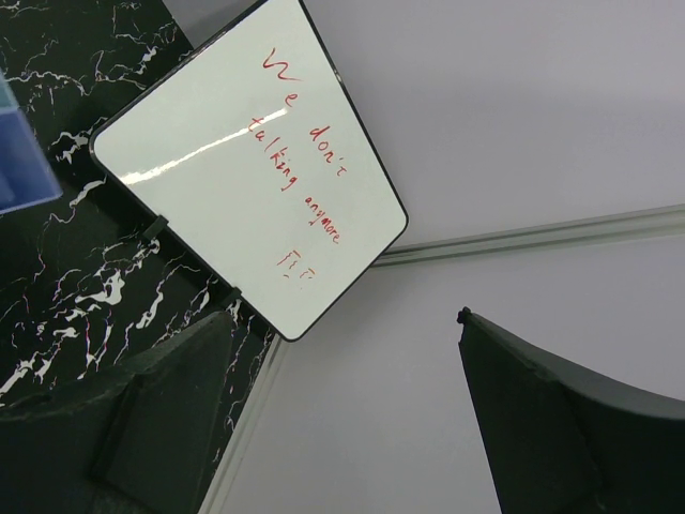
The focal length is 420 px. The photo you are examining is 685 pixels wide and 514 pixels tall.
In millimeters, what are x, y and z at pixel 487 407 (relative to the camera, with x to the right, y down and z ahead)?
(39, 40, 115)

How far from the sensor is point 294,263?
0.629m

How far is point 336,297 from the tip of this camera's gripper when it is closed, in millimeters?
557

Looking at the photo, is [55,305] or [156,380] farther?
[55,305]

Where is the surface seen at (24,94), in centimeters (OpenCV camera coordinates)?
(-31.8, -16.5, 40.9)

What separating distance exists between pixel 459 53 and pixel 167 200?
1.321ft

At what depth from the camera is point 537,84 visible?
1.740ft

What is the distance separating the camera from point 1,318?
372 millimetres

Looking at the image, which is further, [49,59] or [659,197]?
[659,197]

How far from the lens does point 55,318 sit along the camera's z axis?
0.409m

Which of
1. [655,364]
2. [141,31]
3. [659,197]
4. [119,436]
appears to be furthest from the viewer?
[659,197]

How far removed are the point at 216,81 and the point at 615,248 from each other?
59.3cm

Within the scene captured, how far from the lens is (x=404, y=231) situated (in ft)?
2.425

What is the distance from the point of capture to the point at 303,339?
769 mm

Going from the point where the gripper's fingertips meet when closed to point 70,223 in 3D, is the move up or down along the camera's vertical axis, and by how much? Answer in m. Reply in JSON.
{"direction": "up", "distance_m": 0.059}

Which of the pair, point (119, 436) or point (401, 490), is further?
point (401, 490)

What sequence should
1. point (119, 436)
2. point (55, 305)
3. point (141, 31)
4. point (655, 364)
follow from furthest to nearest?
point (141, 31)
point (655, 364)
point (55, 305)
point (119, 436)

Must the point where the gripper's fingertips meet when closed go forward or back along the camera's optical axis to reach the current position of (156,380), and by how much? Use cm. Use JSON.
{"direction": "back", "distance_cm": 5.9}

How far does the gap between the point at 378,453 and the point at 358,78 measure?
514 mm

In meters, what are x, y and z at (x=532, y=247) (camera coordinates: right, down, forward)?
(0.302, -0.022, 0.679)

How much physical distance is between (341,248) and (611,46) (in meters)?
0.435

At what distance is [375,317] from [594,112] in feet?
1.449

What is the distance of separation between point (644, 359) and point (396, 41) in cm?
49.4

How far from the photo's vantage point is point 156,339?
50.3 centimetres

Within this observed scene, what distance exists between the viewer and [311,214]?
61.5 cm

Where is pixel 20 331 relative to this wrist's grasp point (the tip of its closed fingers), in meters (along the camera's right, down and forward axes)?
(-0.300, 0.045, 0.234)

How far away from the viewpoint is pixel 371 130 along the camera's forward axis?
0.638m
